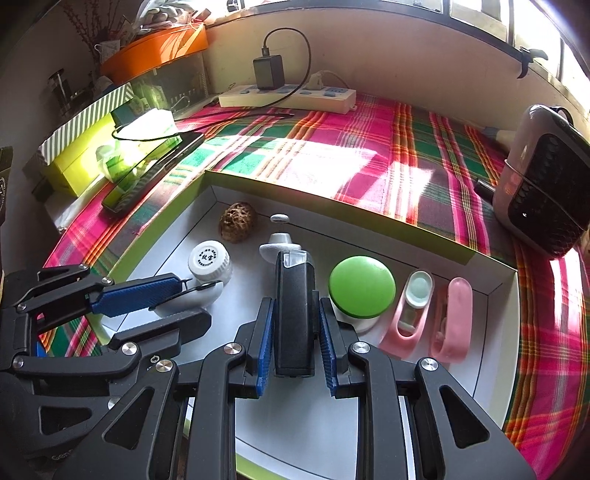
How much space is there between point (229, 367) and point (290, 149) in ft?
0.74

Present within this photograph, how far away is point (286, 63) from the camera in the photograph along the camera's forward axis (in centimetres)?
36.3

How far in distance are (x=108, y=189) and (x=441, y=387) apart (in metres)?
0.41

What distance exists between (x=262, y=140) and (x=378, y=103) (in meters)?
0.24

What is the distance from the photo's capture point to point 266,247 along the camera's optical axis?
0.14m

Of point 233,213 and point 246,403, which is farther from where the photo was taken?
point 233,213

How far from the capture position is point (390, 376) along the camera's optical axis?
6.1 centimetres

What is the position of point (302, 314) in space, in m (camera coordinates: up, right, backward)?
(-0.031, 0.005, -0.102)

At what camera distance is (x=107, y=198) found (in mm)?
223

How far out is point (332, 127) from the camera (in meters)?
0.27

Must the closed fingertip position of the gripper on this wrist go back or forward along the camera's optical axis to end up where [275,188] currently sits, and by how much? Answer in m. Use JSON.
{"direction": "forward", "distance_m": 0.019}

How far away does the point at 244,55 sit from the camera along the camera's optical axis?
14.61 inches

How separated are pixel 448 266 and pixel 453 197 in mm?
103

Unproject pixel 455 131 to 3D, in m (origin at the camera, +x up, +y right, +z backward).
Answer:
(0.200, 0.279, -0.277)

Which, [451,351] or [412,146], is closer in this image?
[451,351]

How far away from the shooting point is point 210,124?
32.0 cm

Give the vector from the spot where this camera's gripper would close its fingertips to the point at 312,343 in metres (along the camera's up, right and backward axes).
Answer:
(-0.007, 0.008, 0.033)

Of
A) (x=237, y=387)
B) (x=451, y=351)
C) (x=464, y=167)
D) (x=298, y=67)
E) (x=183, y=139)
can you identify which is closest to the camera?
(x=237, y=387)

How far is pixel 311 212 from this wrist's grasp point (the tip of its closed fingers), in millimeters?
64

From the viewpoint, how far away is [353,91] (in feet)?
1.00

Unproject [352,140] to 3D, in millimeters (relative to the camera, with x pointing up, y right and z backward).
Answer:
(127, 70, -242)

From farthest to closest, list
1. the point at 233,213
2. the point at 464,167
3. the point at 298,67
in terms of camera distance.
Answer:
1. the point at 298,67
2. the point at 464,167
3. the point at 233,213

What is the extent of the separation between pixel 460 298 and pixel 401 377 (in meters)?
0.07

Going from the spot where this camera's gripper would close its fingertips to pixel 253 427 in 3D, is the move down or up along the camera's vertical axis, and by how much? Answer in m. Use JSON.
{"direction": "down", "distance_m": 0.060}

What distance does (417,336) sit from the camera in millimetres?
95

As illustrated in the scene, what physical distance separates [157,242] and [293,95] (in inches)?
12.13
